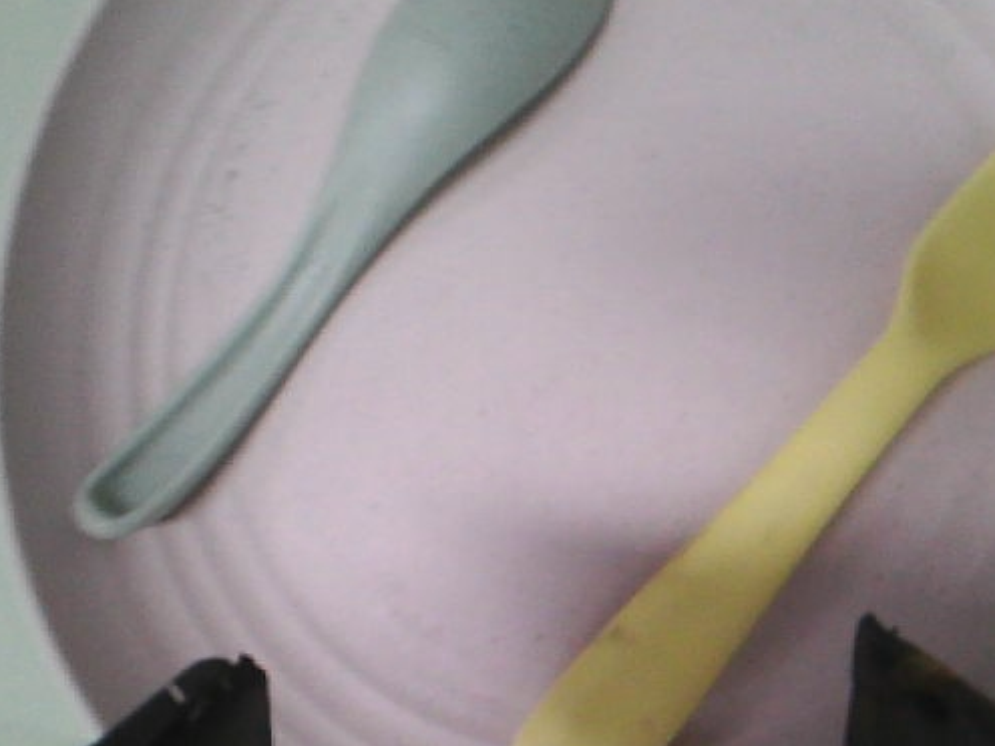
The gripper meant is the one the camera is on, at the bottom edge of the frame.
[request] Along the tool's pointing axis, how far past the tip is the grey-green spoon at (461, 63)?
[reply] 95 millimetres from the fingertips.
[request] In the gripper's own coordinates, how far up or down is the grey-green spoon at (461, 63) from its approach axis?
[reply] The gripper should go 74 millimetres up.
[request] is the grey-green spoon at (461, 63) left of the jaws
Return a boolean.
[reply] True
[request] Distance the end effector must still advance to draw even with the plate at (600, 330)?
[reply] 85 millimetres.
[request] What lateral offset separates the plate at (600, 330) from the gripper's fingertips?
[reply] Best guess: 9 millimetres to the right.
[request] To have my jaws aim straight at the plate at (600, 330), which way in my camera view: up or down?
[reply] Up, in the camera frame.
